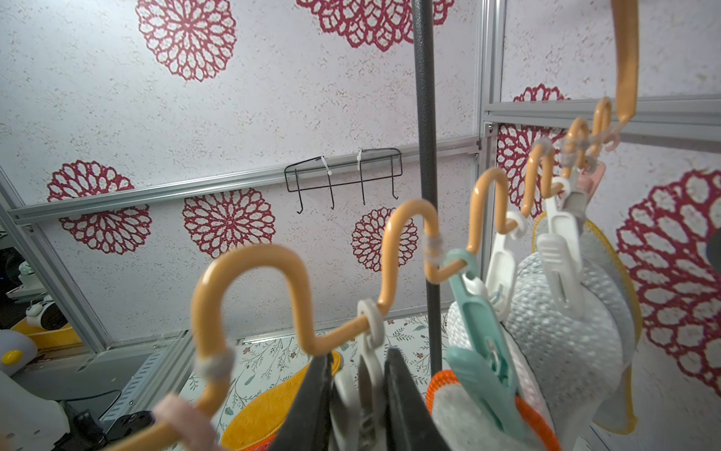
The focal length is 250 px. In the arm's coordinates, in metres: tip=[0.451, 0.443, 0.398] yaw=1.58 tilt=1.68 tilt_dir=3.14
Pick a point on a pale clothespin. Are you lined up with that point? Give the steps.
Pale clothespin: pixel (367, 374)
Where the gripper would land if it went straight down: (359, 364)
Error right in the image ≈ 0.003 m
Error up in the image ≈ -0.009 m
Image right, in the arm's axes = (cos(yaw), sin(yaw)) = (cos(1.58), sin(1.58)) = (-0.009, 1.000)
Image up, in the arm's axes = (-sin(yaw), cos(yaw)) = (-1.000, -0.009)
Move = error right × image right + error up × image up = 0.003 × (-0.009, 1.000) + (-0.009) × (-1.000, -0.009) = (0.009, 0.003) m
New position = tip + move = (0.451, 0.443) + (0.009, 0.003) = (0.460, 0.446) m
Length of the move = √(0.009² + 0.003²) = 0.009 m
Lined up (within 0.02 m)? 0.009 < 0.02, so yes
